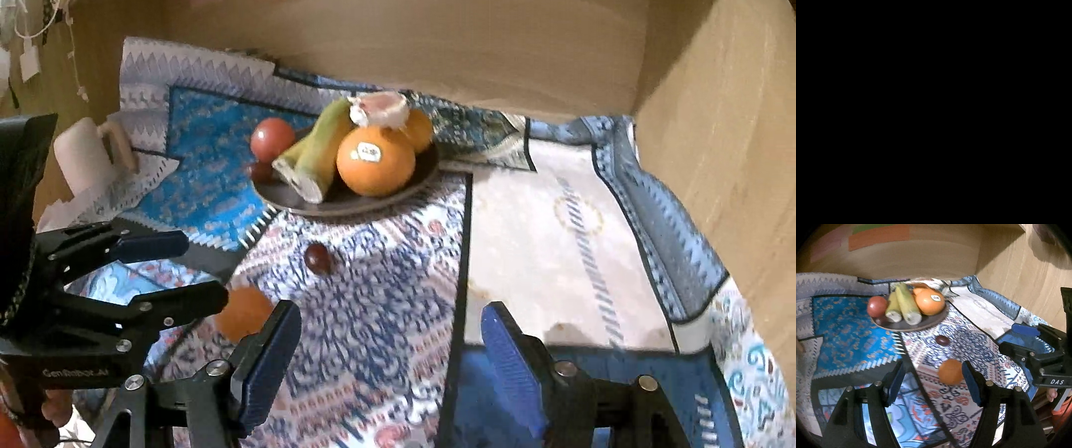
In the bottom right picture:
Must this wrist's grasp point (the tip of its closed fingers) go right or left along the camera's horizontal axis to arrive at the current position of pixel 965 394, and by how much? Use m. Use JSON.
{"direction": "right", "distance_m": 0.044}

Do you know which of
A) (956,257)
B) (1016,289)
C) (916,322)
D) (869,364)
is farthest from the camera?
(956,257)

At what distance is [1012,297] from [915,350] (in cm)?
37.7

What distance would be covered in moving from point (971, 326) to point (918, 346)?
0.133 m

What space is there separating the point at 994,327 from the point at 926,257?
326 millimetres

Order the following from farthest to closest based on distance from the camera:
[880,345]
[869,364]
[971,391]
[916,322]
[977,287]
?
[977,287]
[916,322]
[880,345]
[869,364]
[971,391]

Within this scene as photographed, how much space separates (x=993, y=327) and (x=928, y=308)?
164mm

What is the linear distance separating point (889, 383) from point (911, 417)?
68 mm

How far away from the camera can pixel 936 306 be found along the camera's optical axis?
219 mm

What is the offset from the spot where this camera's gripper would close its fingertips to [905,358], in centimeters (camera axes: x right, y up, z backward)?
(-4.7, -0.4, -3.8)

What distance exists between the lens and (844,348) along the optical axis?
16.6 cm

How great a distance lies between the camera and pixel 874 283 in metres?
0.283

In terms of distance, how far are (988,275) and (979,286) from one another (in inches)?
2.88

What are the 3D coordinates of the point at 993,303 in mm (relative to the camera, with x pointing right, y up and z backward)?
(241, 129, -369)

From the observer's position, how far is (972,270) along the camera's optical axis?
1.330ft

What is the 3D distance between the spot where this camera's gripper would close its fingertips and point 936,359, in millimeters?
42

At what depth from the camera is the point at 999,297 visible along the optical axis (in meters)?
0.345

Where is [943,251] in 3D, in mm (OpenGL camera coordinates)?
(37, 317, -308)

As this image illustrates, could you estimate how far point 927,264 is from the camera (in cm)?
33.0

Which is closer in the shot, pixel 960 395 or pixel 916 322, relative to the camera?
pixel 960 395

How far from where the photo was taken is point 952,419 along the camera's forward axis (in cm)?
9.8

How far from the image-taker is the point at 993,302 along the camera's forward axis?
14.63 inches

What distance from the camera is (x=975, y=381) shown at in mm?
77

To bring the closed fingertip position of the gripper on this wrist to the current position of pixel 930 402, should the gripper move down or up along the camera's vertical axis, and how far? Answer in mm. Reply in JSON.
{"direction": "down", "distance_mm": 52}

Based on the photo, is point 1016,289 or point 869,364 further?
point 1016,289

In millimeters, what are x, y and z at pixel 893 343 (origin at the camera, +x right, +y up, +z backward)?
(-77, -16, -191)

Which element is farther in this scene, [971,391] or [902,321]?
[902,321]
